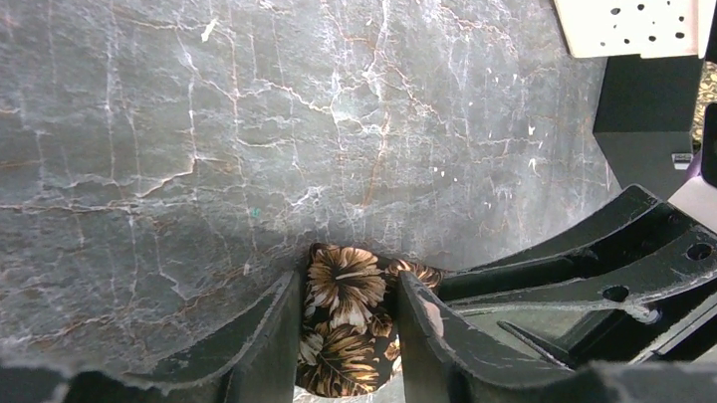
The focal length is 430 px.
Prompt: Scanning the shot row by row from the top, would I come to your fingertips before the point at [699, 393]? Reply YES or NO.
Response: YES

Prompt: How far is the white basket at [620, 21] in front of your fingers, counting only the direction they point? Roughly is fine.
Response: 21 centimetres

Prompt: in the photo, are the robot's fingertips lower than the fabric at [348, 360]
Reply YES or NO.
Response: NO

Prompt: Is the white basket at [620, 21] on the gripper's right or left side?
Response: right

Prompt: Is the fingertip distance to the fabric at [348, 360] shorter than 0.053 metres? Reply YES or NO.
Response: YES

